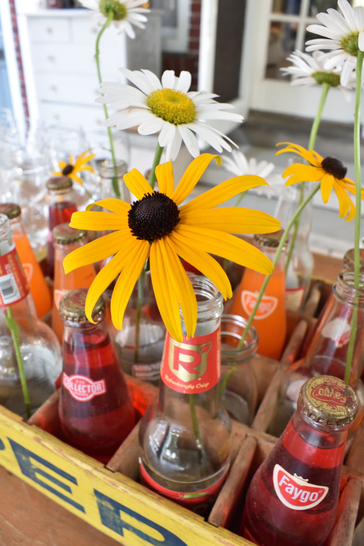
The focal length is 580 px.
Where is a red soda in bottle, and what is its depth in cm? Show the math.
Position in the image: (91, 381)
Endpoints: (78, 290), (105, 462)
Apparent size = sqrt((105 - 78)^2 + (462 - 290)^2) = 174 px
Real size: about 12.1 cm
Depth = focal length * real size / apparent size = 580 * 12.1 / 174 = 40.3 cm
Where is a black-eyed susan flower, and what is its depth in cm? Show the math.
Position in the image: (169, 240)
Endpoints: (65, 271), (263, 212)
Apparent size = sqrt((263 - 65)^2 + (271 - 212)^2) = 207 px
Real size: about 10.4 cm
Depth = focal length * real size / apparent size = 580 * 10.4 / 207 = 29.1 cm
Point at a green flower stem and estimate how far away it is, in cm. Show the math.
Position in the image: (310, 147)
Endpoints: (285, 272), (324, 82)
Apparent size = sqrt((324 - 285)^2 + (272 - 82)^2) = 194 px
Real size: about 14.3 cm
Depth = focal length * real size / apparent size = 580 * 14.3 / 194 = 42.8 cm
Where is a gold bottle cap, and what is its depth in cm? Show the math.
Position in the image: (328, 401)
Endpoints: (301, 388), (355, 414)
Apparent size = sqrt((355 - 301)^2 + (414 - 388)^2) = 60 px
Real size: about 3.2 cm
Depth = focal length * real size / apparent size = 580 * 3.2 / 60 = 30.9 cm
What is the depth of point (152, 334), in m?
0.471
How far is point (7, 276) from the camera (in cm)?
39.2
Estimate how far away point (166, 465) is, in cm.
37.4
